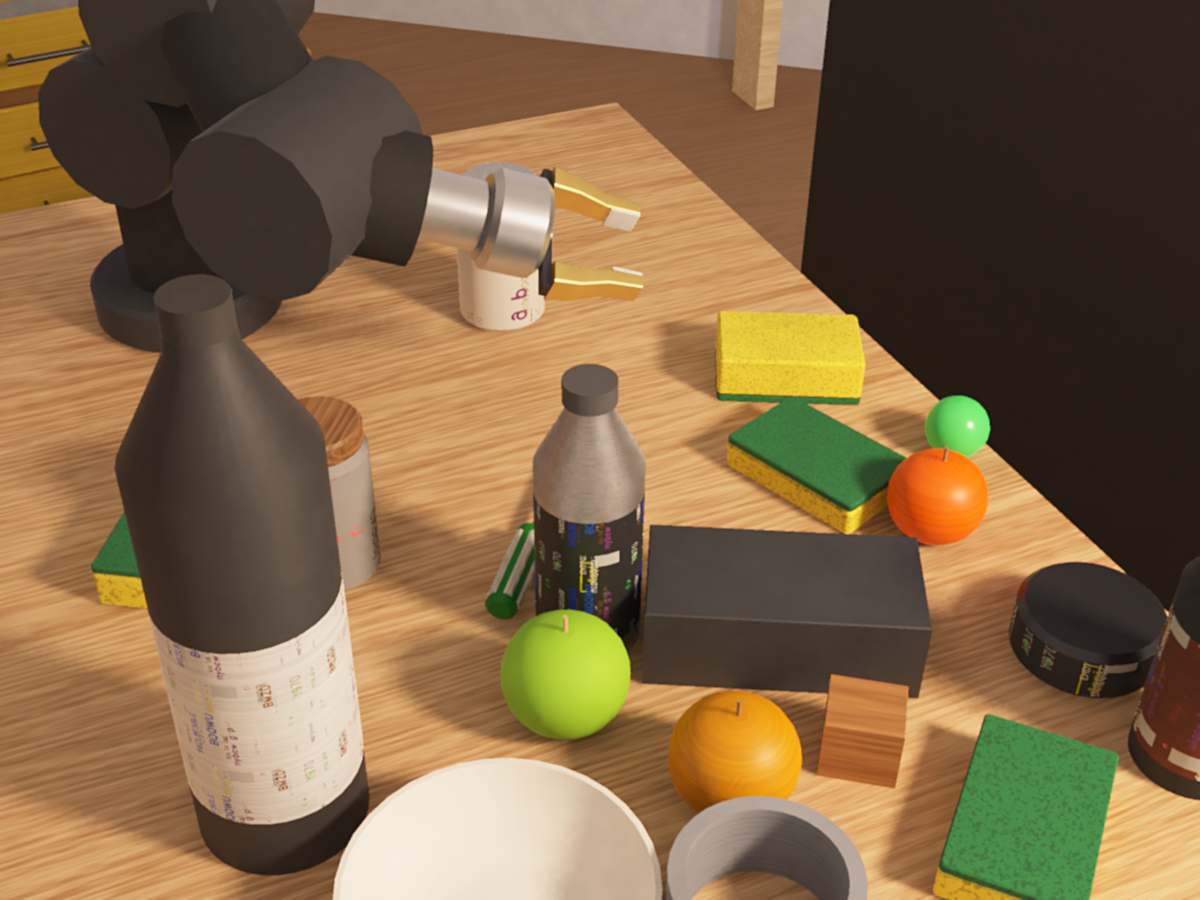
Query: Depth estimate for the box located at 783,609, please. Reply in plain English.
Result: The camera depth at the box located at 783,609 is 81.9 centimetres.
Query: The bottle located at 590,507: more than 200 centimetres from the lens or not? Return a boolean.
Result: false
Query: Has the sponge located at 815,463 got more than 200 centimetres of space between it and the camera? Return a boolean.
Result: false
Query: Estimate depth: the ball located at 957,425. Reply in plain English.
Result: The z-distance from the camera to the ball located at 957,425 is 99.2 centimetres.
